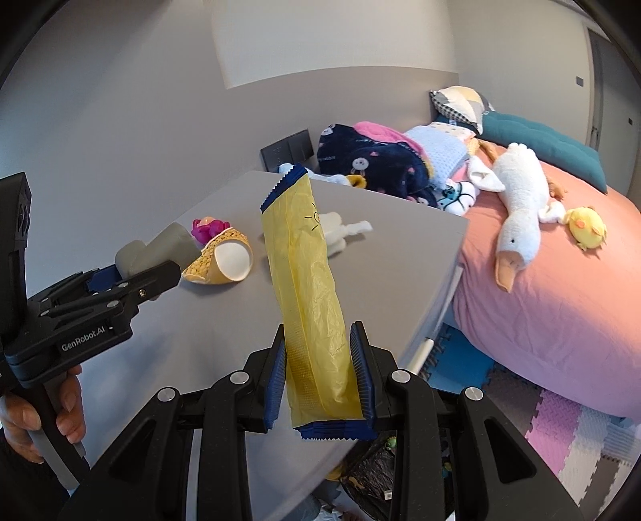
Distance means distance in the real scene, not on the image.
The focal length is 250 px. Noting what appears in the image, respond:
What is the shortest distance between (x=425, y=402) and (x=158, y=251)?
6.82 inches

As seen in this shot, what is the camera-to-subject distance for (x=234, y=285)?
11.13 inches

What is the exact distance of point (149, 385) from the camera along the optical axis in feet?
0.65

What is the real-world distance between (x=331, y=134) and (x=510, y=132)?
1.45 m

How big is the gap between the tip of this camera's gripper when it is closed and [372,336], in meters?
0.09

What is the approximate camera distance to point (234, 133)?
0.49 meters

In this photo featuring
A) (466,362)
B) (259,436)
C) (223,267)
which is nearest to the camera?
(259,436)

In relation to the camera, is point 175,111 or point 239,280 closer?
point 239,280

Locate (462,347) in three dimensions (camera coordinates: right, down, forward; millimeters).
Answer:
(601, 330, 883)

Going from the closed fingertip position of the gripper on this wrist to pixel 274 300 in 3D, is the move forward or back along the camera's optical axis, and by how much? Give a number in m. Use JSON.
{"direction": "forward", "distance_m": 0.127}

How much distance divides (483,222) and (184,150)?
878mm

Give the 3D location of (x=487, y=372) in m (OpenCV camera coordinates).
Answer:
(0.682, 0.421, 0.771)

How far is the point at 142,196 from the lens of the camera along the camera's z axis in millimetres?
383

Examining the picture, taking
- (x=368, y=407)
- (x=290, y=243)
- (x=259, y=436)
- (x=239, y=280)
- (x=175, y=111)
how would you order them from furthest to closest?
(x=175, y=111), (x=239, y=280), (x=259, y=436), (x=290, y=243), (x=368, y=407)

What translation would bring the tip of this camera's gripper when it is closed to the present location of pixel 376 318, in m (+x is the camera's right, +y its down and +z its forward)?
(0.050, 0.009, 0.091)

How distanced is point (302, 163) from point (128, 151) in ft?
1.56

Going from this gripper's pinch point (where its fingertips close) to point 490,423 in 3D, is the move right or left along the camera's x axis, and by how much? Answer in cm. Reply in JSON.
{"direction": "right", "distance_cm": 5.1}

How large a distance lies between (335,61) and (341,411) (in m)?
0.90

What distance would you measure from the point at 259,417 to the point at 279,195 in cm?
12.0

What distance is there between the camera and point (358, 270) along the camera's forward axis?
0.27 m

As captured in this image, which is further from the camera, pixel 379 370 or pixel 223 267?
pixel 223 267

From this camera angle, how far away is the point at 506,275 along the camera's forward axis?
523 mm

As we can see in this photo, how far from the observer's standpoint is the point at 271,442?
0.15 m

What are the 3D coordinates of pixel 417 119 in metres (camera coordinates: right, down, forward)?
(0.574, -0.894, 1.186)

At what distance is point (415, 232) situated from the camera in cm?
29.4

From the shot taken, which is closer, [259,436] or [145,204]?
[259,436]

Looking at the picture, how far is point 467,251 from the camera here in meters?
0.64
